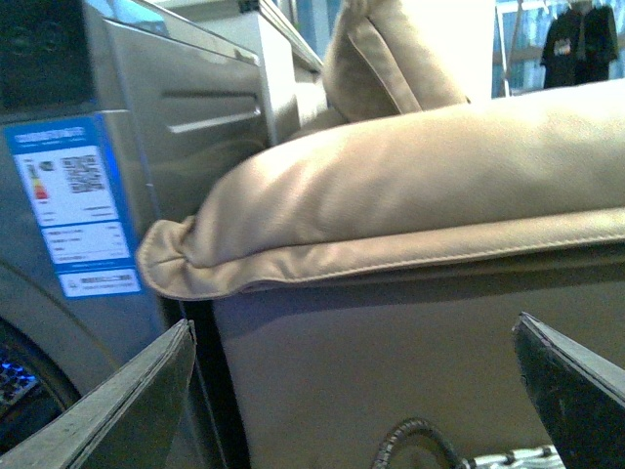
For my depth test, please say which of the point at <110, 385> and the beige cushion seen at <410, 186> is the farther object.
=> It's the beige cushion seen at <410, 186>.
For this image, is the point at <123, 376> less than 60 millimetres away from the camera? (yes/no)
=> No.
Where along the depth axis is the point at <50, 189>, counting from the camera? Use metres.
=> It's about 0.275 metres away.
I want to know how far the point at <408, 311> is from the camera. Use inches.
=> Approximately 12.3 inches.
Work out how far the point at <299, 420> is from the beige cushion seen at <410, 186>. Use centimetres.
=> About 24.2 centimetres.
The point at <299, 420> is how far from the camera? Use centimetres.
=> Around 36.6 centimetres.
